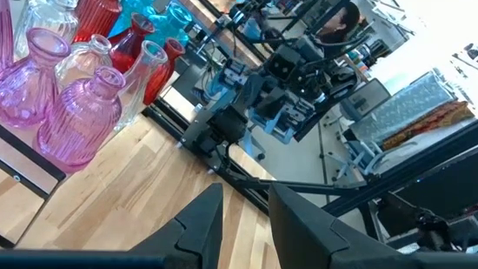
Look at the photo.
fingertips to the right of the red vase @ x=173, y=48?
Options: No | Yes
Yes
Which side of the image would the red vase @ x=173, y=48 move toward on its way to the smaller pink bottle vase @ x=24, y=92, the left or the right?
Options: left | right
left
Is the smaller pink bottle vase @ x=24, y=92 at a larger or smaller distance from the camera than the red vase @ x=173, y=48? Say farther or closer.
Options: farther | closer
closer
